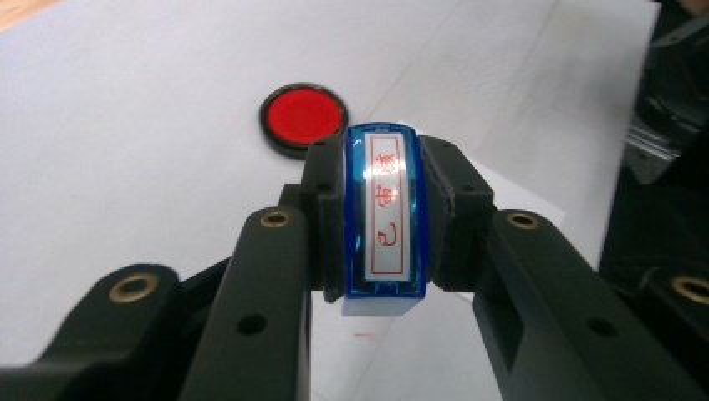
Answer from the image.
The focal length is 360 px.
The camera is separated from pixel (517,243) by seventy-two millimetres.
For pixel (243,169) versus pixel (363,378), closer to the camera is pixel (363,378).
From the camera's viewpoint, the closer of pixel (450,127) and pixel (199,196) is pixel (199,196).
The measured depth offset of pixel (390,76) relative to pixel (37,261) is one hundred twelve millimetres.
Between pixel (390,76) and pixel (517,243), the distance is two hundred eighty-one millimetres.
